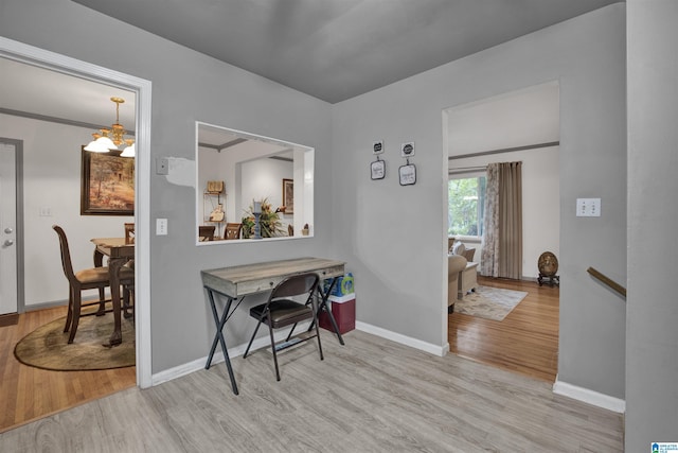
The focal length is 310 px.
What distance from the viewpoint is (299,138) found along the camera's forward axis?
3162 mm

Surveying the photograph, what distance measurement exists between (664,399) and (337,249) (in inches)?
107

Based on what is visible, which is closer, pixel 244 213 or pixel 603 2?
pixel 603 2

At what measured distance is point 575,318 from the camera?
206 centimetres

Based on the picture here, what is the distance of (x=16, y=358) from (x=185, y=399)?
5.89ft

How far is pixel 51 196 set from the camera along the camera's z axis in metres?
3.92

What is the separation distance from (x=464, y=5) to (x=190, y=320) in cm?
287

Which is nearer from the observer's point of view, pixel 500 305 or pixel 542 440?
pixel 542 440

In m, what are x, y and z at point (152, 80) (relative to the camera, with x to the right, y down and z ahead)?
(-1.32, -1.03, 2.17)

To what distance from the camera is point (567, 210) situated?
2.10 metres

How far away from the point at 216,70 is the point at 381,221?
1968 millimetres

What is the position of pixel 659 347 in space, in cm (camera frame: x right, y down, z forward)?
(114, 43, 110)

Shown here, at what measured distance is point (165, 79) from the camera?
2.25 meters

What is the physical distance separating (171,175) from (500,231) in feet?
19.6

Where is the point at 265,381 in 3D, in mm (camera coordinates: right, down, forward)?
(-540, 1134, 2264)

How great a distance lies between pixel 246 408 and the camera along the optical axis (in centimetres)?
195

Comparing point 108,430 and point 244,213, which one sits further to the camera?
point 244,213

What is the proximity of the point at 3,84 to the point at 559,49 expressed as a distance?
191 inches

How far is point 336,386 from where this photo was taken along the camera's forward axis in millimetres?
2197

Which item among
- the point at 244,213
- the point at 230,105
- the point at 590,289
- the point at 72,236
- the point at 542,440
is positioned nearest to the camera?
the point at 542,440

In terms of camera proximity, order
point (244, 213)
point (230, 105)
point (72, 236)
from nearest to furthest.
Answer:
point (230, 105), point (72, 236), point (244, 213)

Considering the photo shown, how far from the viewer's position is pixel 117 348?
281 cm

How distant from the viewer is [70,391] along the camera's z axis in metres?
2.14
